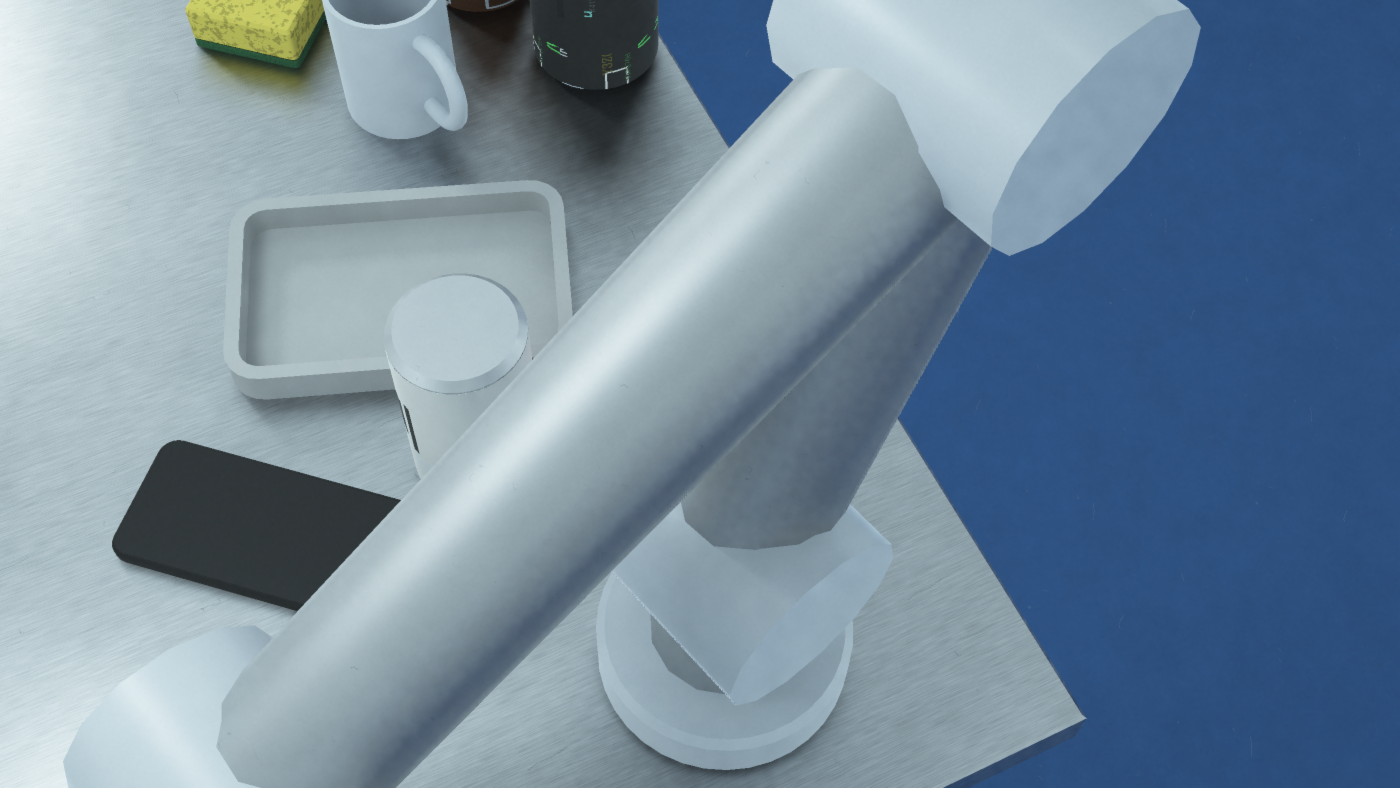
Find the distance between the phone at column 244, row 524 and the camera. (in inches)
32.3
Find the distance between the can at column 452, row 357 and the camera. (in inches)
29.1
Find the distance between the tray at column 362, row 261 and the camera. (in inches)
35.9
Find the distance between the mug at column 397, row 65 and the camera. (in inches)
35.8
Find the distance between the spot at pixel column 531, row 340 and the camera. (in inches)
34.9
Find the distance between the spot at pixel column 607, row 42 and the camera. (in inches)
37.2
